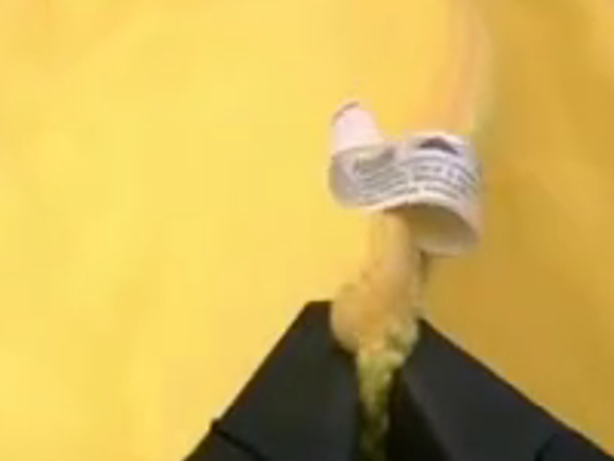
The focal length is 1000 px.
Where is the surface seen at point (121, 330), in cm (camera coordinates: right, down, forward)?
(-4.7, 2.5, 25.0)

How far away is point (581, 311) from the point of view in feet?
0.695

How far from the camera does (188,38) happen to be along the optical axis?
0.974ft

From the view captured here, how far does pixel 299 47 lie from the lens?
10.94 inches

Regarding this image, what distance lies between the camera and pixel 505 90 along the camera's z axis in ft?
0.818

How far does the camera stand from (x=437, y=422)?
0.077 meters

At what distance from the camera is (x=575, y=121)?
9.44 inches

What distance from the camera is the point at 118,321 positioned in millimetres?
252

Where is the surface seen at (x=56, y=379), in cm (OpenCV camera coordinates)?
(-6.3, 3.7, 24.9)

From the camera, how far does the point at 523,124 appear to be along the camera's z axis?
243mm

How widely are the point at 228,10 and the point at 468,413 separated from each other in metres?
0.235

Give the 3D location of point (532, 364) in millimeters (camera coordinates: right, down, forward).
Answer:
(46, 27, 209)

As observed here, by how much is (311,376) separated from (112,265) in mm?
185

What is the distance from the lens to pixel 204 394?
0.230m
